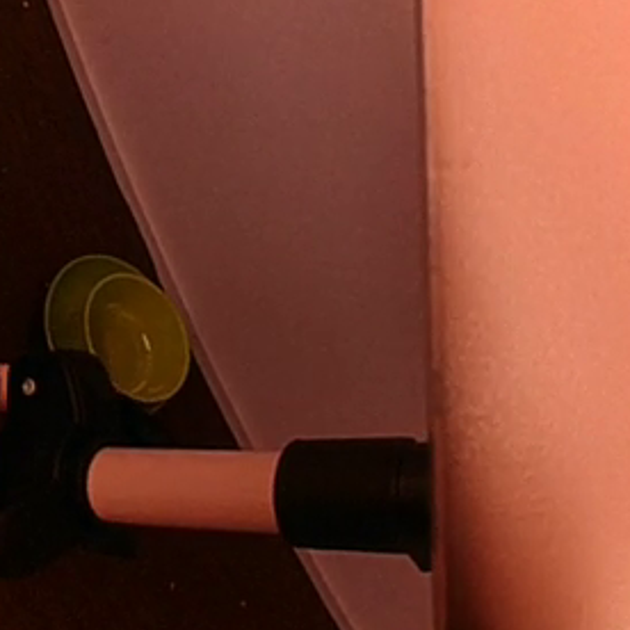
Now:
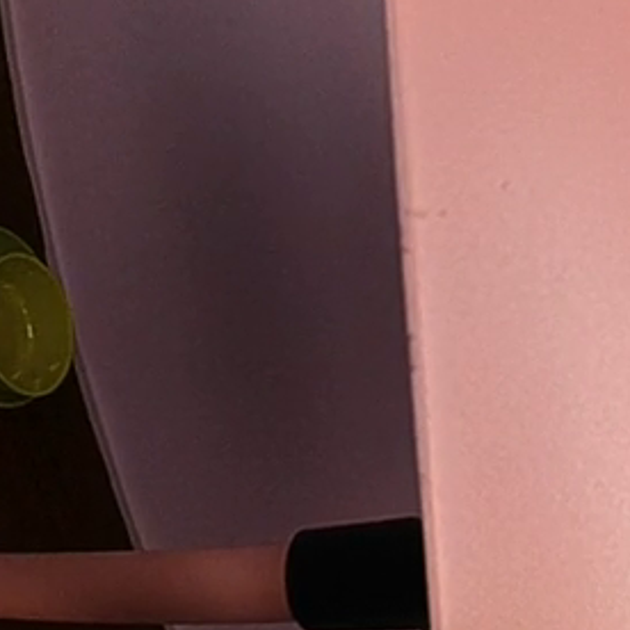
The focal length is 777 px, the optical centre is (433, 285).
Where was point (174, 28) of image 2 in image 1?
[228, 38]
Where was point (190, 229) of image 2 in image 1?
[283, 221]
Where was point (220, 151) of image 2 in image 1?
[294, 141]
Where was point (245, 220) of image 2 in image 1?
[331, 200]
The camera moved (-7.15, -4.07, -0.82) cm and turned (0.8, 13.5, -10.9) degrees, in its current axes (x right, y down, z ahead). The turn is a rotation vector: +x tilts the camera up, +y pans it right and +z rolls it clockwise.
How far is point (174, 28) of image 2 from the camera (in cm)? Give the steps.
Same point in image 1: (228, 38)
Lens distortion: too large to triangulate
Depth ~ 64.4 cm
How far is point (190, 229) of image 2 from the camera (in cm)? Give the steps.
Same point in image 1: (283, 221)
Lens distortion: too large to triangulate
Depth ~ 67.1 cm
